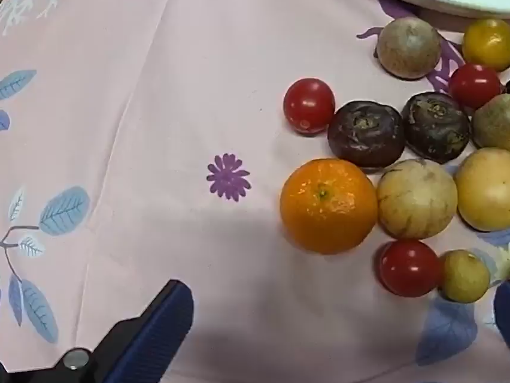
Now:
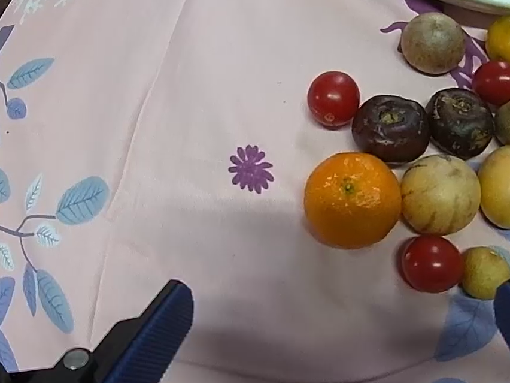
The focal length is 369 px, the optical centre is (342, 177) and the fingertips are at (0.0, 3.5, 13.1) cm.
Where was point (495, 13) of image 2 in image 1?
[472, 16]
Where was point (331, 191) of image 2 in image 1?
[305, 198]
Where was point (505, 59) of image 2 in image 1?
[481, 62]
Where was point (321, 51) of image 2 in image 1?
[296, 59]
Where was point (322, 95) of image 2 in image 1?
[297, 102]
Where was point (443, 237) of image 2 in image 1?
[420, 241]
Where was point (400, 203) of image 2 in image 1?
[375, 208]
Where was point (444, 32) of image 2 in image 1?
[419, 36]
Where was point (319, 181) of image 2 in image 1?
[294, 187]
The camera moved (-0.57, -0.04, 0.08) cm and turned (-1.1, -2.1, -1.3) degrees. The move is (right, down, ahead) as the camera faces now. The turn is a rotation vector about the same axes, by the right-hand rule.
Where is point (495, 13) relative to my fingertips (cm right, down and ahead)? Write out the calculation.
In image 1: (472, 16)
Lens distortion: too large to triangulate
Depth ≈ 22.4 cm
Right of the camera ≈ 10.7 cm
Down from the camera ≈ -11.4 cm
From the fingertips = (right, down, depth) - fingertips = (10.7, -11.4, 22.4) - (0.0, 3.5, 13.1) = (10.7, -14.9, 9.3) cm
Between the fingers? no
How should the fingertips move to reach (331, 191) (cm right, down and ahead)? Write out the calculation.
In image 1: (305, 198)
Lens distortion: small
Without the rotation = (305, 198) rotated by (1.1, 2.1, 1.3) degrees = (318, 190)
Shift in x = 318 - 331 = -13 px
Pixels from centre = 318 - 342 = -24 px
Depth = (focal length · move right - pixels from centre · move ahead) / shift = (369 · (-0.57) - (-24) · 0.08) / (-13) = (-210.33 - (-1.92)) / (-13) = -208.41 / (-13) = 16.0 cm
Right of the camera = (x - centre x) · depth / focal length = (331 - 342) · 16.0 / 369 = -0.5 cm
Down from the camera = (y - centre y) · depth / focal length = (191 - 177) · 16.0 / 369 = 0.6 cm
From the fingertips = (right, down, depth) - fingertips = (-0.5, 0.6, 16.0) - (0.0, 3.5, 13.1) = (-0.5, -2.9, 2.9) cm
Between the fingers? no
